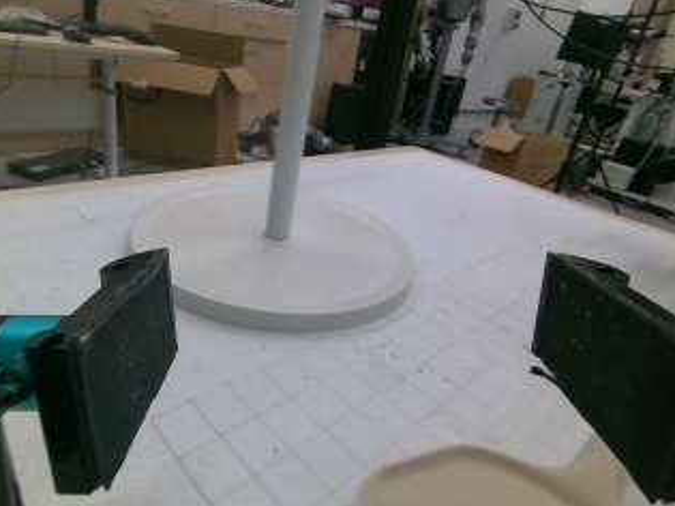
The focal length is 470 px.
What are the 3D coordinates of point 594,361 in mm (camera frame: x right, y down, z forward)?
(44, 19, 83)

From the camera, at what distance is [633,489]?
0.687 feet

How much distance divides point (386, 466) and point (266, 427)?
0.053 m

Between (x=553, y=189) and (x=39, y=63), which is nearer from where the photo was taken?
(x=39, y=63)

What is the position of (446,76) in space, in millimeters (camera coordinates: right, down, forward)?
(855, -1395, 3722)

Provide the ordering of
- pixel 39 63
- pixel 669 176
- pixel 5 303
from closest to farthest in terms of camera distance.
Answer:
pixel 5 303
pixel 669 176
pixel 39 63

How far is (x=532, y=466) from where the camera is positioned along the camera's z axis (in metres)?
0.210

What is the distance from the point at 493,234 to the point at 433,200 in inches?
3.52

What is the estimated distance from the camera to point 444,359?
270 mm

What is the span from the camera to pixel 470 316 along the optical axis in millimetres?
318

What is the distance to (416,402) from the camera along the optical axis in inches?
9.19

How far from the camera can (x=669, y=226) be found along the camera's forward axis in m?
2.957

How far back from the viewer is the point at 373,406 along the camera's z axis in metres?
0.226

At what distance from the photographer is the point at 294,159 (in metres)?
0.320

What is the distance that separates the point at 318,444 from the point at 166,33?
8.374 feet

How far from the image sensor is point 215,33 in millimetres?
2289

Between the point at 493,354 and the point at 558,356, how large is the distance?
19.9 centimetres

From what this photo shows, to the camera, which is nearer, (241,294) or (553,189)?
(241,294)

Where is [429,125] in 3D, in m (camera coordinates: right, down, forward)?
(0.739, -1.033, 3.822)

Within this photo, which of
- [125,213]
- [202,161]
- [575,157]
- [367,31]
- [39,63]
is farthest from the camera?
[367,31]

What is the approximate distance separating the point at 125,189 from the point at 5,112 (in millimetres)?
1612

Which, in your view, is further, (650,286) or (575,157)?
(575,157)

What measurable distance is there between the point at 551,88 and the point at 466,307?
3.698 metres
